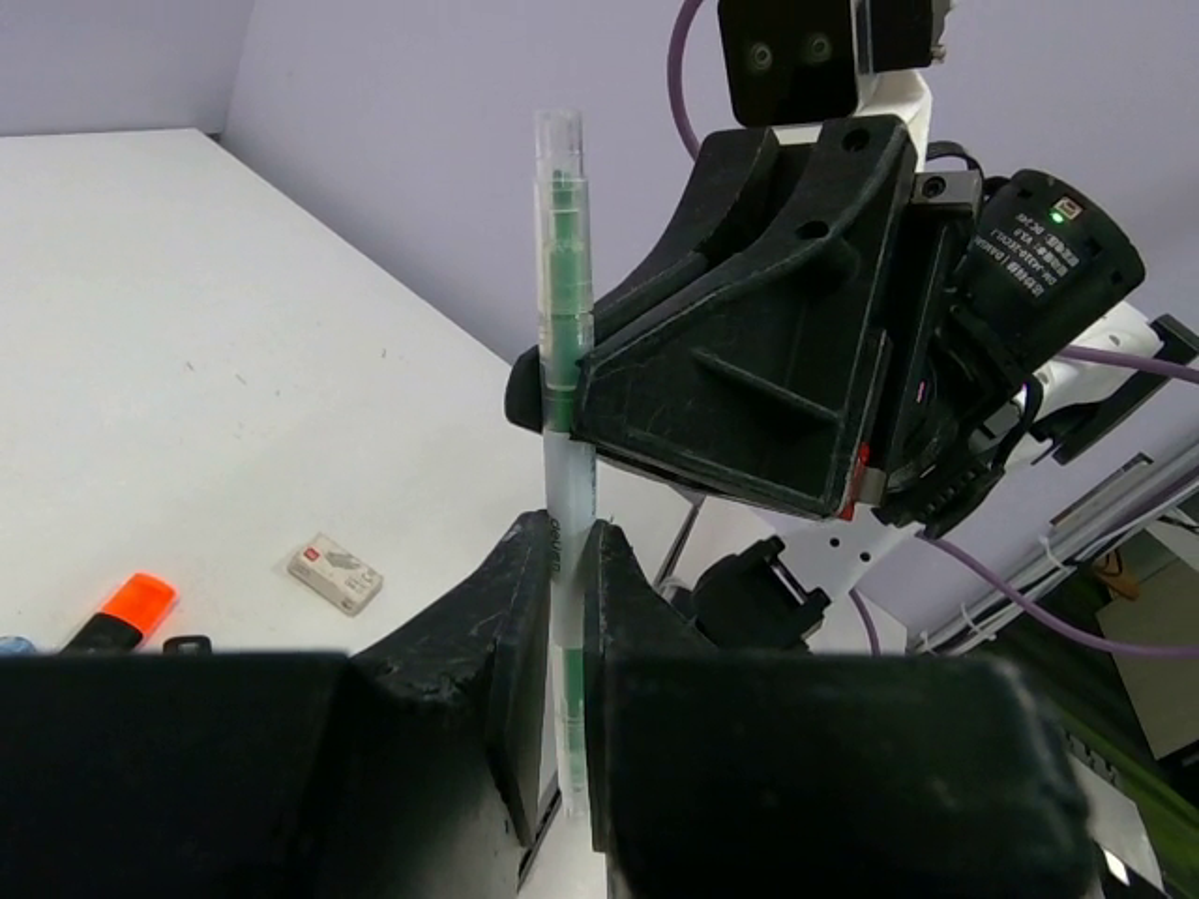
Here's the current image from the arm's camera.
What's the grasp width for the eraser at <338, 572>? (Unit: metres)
~0.032 metres
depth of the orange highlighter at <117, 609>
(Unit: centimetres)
~39.2 centimetres
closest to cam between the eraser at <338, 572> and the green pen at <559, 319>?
the green pen
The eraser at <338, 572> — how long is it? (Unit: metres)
~0.056 metres
